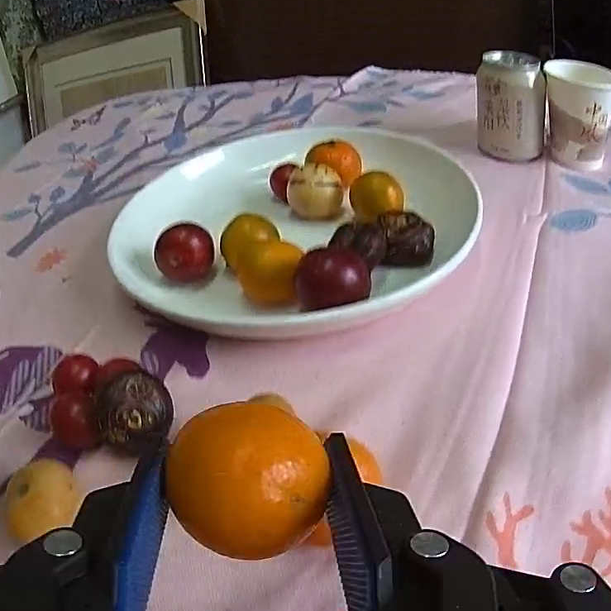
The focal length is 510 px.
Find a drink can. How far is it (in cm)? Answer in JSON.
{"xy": [508, 86], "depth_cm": 35.3}
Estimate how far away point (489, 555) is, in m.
0.170
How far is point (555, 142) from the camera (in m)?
0.371
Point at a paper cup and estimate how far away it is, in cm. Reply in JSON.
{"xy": [582, 89], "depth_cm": 31.3}
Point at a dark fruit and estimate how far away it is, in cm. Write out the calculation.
Pixel: (329, 276)
Endpoints: (295, 282), (368, 271)
Span in pixels = sqrt((368 - 295)^2 + (282 - 271)^2) = 74 px
True span ≈ 3.9 cm
Depth = focal length * true span / span in pixels = 510 * 3.9 / 74 = 26.9 cm
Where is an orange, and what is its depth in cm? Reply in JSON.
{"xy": [246, 466], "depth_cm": 9.8}
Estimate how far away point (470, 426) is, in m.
0.219
